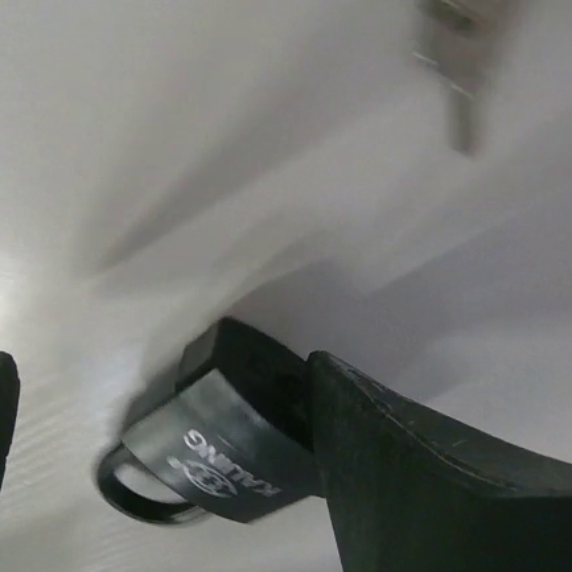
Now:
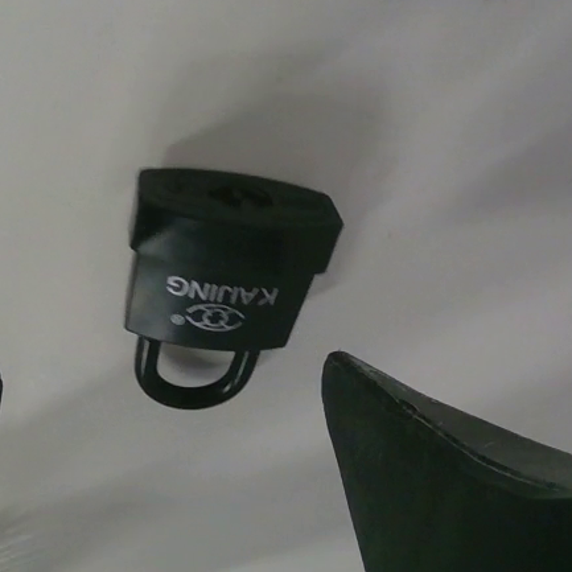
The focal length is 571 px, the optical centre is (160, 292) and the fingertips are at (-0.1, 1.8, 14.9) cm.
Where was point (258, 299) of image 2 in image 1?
[257, 487]
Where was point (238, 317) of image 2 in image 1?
[229, 490]
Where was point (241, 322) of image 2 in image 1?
[229, 495]
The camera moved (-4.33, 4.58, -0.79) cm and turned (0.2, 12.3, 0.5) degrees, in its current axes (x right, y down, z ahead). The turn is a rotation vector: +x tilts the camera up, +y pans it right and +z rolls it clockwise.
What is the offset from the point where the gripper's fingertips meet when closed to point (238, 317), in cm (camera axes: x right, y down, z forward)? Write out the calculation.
In image 1: (229, 490)
Lens distortion: small
Corrected for the turn = (229, 490) rotated by (-0.2, -12.3, -0.5) degrees = (108, 492)
Disparity in y = 492 − 317 = 175 px
Pixels from centre = 492 − 292 = 200 px
Depth = (focal length × move down − pixels from centre × move ahead) ÷ disparity = (571 × 4.58 − 200 × (-0.79)) ÷ 175 = (2615.18 − (-158)) ÷ 175 = 2773.18 ÷ 175 = 15.8 cm
Right of the camera = (x − centre x) × depth ÷ focal length = (238 − 160) × 15.8 ÷ 571 = 2.2 cm
Down from the camera = (y − centre y) × depth ÷ focal length = (317 − 292) × 15.8 ÷ 571 = 0.7 cm
Offset = (right, down, depth) − fingertips = (2.2, 0.7, 15.8) − (-0.1, 1.8, 14.9) = (2.3, -1.1, 0.9) cm
If I closed now, would that point be between the fingertips? maybe
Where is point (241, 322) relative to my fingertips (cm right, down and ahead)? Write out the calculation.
In image 1: (229, 495)
Lens distortion: small
Corrected for the turn = (229, 495) rotated by (-0.2, -12.3, -0.5) degrees = (108, 497)
Disparity in y = 497 − 322 = 175 px
Pixels from centre = 497 − 292 = 205 px
Depth = (focal length × move down − pixels from centre × move ahead) ÷ disparity = (571 × 4.58 − 205 × (-0.79)) ÷ 175 = (2615.18 − (-161.95)) ÷ 175 = 2777.13 ÷ 175 = 15.9 cm
Right of the camera = (x − centre x) × depth ÷ focal length = (241 − 160) × 15.9 ÷ 571 = 2.3 cm
Down from the camera = (y − centre y) × depth ÷ focal length = (322 − 292) × 15.9 ÷ 571 = 0.8 cm
Offset = (right, down, depth) − fingertips = (2.3, 0.8, 15.9) − (-0.1, 1.8, 14.9) = (2.4, -1.0, 1.0) cm
If I closed now, would that point be between the fingertips? maybe
